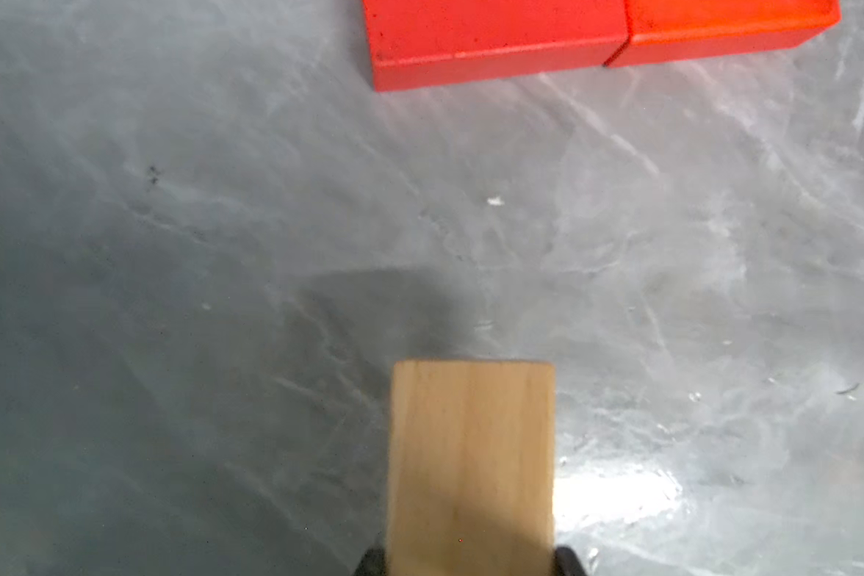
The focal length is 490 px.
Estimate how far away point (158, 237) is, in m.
0.110
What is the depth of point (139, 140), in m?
0.109
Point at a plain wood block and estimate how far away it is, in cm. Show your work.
Location: (482, 472)
Edges: (386, 545), (552, 546)
Size in the image = sqrt((552 - 386)**2 + (546 - 545)**2) = 166 px
Real size ~ 2.7 cm
Depth = focal length * real size / size in the image = 490 * 2.7 / 166 = 8.0 cm
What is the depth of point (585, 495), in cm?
12.8
